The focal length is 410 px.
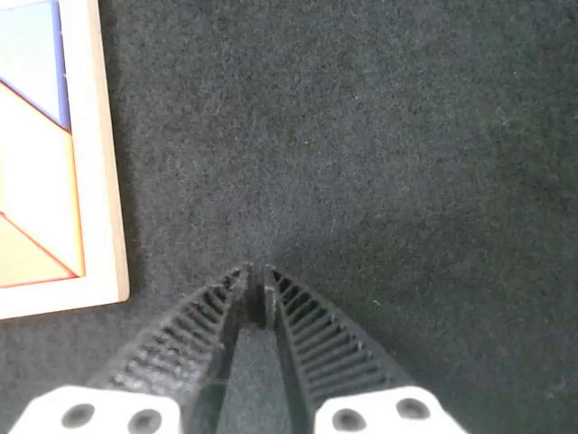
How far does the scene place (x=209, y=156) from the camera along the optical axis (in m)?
0.14

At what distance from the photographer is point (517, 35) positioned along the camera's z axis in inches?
5.52

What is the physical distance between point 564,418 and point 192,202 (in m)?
0.14

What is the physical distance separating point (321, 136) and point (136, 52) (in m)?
0.07

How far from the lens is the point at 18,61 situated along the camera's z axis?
15.1cm

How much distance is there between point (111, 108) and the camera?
0.493 feet

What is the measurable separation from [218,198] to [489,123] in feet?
0.31

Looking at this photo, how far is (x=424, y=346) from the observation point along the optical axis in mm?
138

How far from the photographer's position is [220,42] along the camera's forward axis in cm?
14.9

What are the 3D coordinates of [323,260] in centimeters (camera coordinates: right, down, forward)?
(1.4, 1.7, 13.8)

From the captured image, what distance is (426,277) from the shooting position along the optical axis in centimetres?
13.9

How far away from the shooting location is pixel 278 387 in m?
0.14

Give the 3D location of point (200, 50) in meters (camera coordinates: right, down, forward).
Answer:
(-0.030, -0.058, 0.149)

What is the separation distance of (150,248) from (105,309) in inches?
1.05

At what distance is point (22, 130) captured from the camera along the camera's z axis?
0.489 feet

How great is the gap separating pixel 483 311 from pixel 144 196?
0.12 m

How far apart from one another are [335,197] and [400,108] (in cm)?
3.9

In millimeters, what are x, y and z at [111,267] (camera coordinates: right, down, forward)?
(-58, 19, 139)
